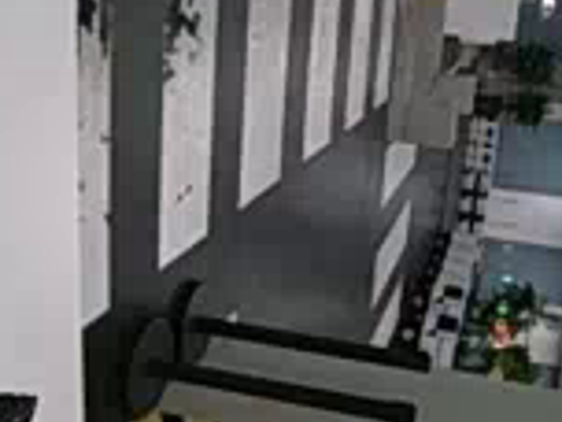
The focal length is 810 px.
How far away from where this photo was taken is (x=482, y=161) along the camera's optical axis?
14.254 meters

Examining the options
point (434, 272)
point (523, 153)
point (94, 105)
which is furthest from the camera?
point (523, 153)

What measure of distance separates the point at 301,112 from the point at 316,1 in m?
0.560

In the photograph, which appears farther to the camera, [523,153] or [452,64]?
[523,153]

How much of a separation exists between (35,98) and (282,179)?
3.328 meters

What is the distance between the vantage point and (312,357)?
132.95 inches

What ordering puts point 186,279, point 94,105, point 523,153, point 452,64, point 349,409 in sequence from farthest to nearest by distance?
1. point 523,153
2. point 452,64
3. point 186,279
4. point 349,409
5. point 94,105

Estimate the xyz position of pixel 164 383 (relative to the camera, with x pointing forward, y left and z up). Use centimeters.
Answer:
(274.2, 38.6, -57.7)

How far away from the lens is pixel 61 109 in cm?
59.3

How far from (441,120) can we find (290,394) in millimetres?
4688

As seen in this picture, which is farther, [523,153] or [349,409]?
[523,153]

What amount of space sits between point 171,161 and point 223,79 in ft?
1.540

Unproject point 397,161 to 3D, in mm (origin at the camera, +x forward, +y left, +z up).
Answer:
(7497, -1104, 473)

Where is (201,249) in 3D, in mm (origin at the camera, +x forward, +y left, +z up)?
(3000, 289, -142)

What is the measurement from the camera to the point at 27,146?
1.854 ft

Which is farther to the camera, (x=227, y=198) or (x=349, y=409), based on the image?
(x=227, y=198)

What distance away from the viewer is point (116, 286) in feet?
7.874

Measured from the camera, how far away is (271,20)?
3360 mm

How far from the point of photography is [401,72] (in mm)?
6589

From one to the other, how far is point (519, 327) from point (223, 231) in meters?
8.669

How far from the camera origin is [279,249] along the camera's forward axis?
4.027m

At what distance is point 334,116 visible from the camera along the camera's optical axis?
476.3 centimetres

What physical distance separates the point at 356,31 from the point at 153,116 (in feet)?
8.991
